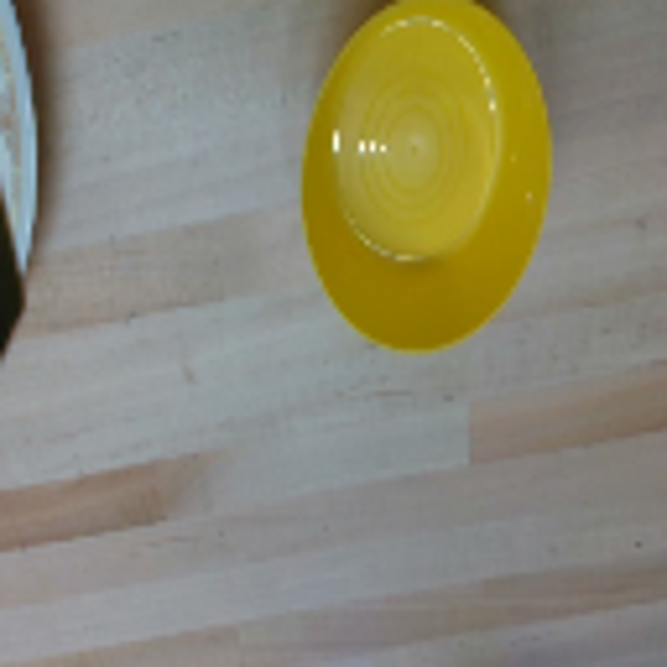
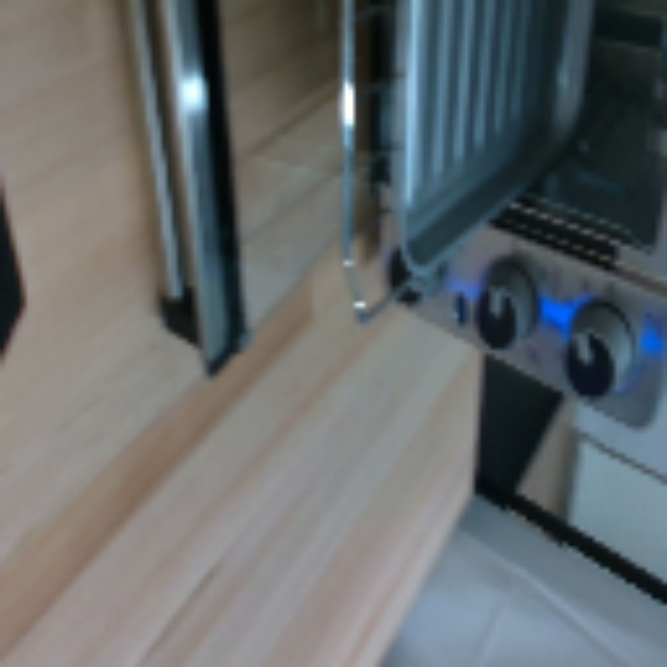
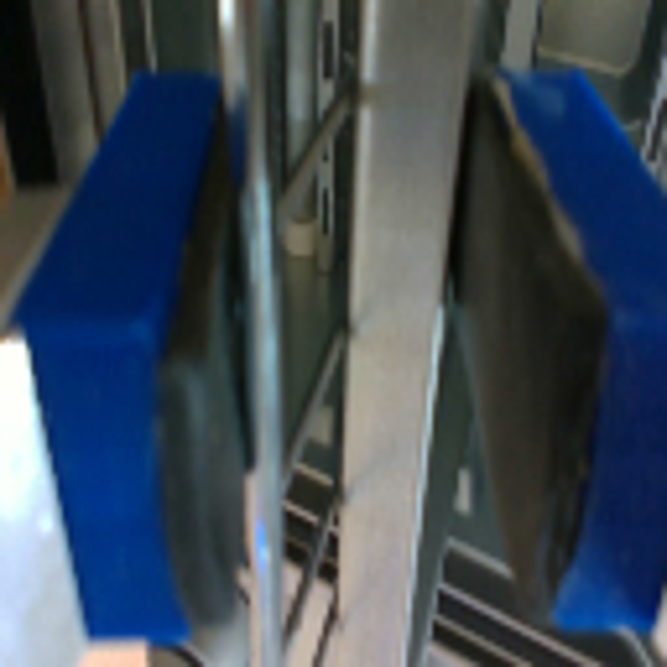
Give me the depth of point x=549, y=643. approx. 18.3 centimeters
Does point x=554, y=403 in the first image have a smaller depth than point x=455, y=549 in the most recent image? no
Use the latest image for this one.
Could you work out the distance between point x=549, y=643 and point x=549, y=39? approx. 26.1 centimeters
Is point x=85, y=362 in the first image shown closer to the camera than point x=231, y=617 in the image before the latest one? yes
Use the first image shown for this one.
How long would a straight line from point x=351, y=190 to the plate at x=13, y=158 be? approx. 17.0 centimeters
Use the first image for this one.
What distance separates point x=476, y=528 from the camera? approx. 41.2 centimeters
